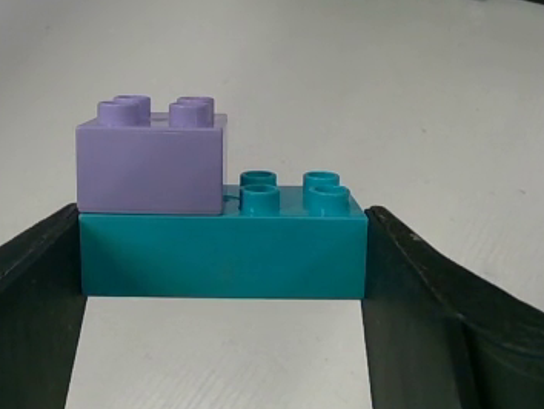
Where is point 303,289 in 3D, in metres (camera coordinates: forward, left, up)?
(0.133, -0.007, -0.018)

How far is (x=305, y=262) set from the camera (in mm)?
132

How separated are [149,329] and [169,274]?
0.754 ft

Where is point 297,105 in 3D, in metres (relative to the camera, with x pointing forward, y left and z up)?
(0.407, -0.017, 0.068)

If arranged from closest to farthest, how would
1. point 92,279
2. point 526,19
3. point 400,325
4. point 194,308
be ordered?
point 400,325 < point 92,279 < point 194,308 < point 526,19

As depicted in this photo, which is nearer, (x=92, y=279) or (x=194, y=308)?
(x=92, y=279)

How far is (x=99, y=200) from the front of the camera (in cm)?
12.8

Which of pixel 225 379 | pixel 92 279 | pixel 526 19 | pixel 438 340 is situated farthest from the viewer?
pixel 526 19

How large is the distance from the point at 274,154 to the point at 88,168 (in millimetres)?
270

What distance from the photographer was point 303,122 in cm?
39.9

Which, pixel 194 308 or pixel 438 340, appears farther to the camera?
pixel 194 308

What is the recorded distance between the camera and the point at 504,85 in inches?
15.25

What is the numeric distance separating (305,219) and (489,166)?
0.265m

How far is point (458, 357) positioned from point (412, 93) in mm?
340

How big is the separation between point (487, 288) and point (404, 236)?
1.09 inches

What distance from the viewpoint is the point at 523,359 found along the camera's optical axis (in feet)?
0.200

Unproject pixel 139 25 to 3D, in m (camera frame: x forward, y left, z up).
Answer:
(0.468, 0.107, 0.144)

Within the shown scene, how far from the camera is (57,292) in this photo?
12.2 cm

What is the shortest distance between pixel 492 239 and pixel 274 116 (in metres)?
0.158

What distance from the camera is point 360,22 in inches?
17.01

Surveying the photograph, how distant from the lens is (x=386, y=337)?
114mm

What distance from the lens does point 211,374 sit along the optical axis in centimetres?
33.2

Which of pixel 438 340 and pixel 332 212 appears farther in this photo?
pixel 332 212
